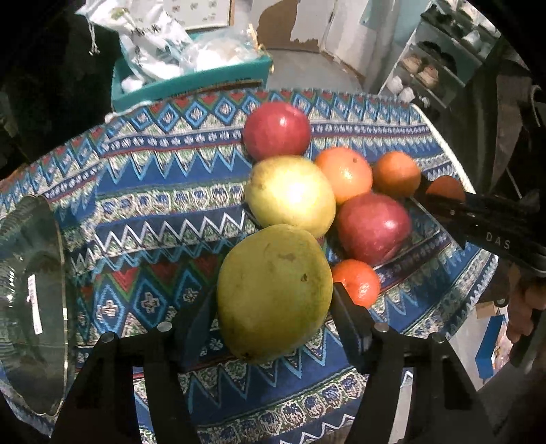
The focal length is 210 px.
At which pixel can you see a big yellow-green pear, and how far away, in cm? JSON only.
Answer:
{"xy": [275, 295], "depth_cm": 8.4}

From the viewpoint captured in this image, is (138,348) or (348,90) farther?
(348,90)

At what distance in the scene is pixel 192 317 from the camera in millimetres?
77

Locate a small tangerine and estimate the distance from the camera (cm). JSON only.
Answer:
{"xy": [357, 282], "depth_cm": 14.8}

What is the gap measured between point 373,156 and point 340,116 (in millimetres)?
80

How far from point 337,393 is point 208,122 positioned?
12.11 inches

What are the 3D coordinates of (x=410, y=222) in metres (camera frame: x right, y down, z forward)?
(0.125, -0.008, 0.159)

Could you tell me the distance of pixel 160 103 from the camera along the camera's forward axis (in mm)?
206

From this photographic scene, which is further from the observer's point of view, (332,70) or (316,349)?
(332,70)

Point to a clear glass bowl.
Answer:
(31, 297)

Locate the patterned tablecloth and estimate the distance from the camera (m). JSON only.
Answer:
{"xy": [154, 219], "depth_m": 0.158}

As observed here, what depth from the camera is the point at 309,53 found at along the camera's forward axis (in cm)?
122.7

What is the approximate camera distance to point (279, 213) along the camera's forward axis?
0.491 ft

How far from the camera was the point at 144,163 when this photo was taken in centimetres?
17.4

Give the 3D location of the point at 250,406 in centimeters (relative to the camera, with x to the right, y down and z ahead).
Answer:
(-1.6, 13.6, 11.9)

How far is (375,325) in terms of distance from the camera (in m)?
0.071

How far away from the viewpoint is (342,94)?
0.934ft

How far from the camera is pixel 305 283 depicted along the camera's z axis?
88 millimetres

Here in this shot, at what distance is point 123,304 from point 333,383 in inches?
7.06

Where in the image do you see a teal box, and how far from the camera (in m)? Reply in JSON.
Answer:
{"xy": [191, 82], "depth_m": 0.311}

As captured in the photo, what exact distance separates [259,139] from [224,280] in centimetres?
13.8

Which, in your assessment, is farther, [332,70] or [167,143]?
[332,70]
